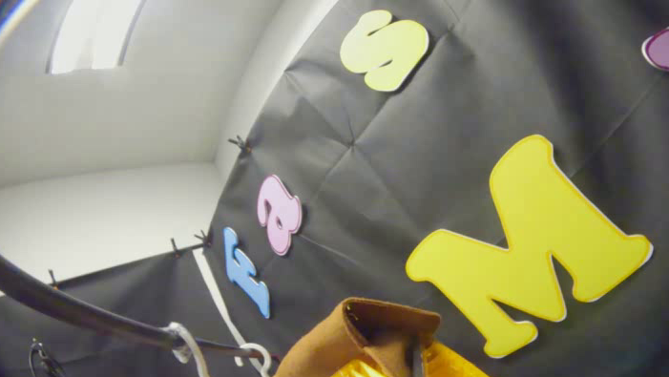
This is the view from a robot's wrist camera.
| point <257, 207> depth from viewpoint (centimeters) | 93.5 |
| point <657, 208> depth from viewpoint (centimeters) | 24.4 |
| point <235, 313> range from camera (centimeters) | 107.4 |
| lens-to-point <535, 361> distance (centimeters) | 35.2 |
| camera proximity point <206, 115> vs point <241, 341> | point <241, 341> |
